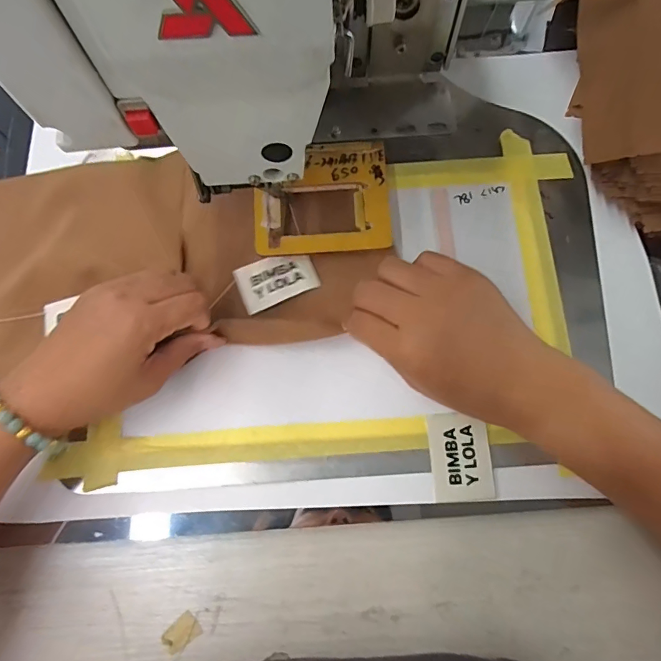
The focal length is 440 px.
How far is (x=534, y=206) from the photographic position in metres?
0.362

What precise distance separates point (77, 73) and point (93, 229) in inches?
7.00

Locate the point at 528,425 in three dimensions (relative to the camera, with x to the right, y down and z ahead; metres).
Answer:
(0.114, 0.055, 0.252)

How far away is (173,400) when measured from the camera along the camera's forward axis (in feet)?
1.071

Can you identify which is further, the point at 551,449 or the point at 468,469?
the point at 468,469

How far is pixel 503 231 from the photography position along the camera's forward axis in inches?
14.06

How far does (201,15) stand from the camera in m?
0.166

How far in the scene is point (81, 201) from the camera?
36.2 cm

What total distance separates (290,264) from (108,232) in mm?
150

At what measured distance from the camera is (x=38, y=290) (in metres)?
0.352

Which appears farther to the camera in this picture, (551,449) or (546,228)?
(546,228)

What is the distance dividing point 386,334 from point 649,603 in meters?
0.253

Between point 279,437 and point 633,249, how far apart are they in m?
0.313

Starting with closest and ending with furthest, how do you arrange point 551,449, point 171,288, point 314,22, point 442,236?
point 314,22, point 551,449, point 171,288, point 442,236

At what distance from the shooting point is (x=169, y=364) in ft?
0.999

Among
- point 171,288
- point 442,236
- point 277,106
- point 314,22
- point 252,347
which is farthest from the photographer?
point 442,236

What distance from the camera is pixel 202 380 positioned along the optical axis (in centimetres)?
32.7

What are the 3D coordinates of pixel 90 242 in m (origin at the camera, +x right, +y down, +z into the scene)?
(-0.194, -0.071, 0.355)

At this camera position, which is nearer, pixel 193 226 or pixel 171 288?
pixel 171 288

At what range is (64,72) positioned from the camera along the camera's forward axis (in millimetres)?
201

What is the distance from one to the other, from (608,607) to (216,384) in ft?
1.021

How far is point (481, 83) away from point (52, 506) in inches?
19.15

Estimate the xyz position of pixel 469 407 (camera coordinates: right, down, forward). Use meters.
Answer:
(0.081, 0.045, 0.254)
